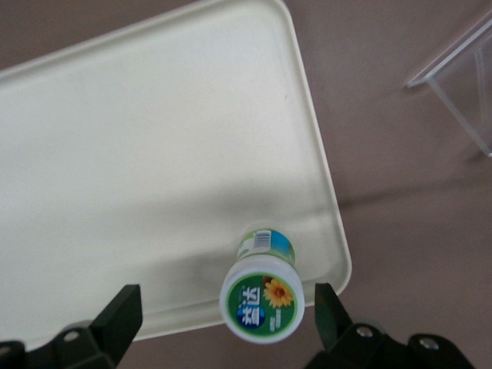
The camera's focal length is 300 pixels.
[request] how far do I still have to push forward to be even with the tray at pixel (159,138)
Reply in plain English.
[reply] Depth-wise, along the approach, the tray at pixel (159,138) lies in front of the fingers by 118 millimeters.
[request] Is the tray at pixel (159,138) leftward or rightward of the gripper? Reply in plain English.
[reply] With the gripper as reference, the tray at pixel (159,138) sits to the left.
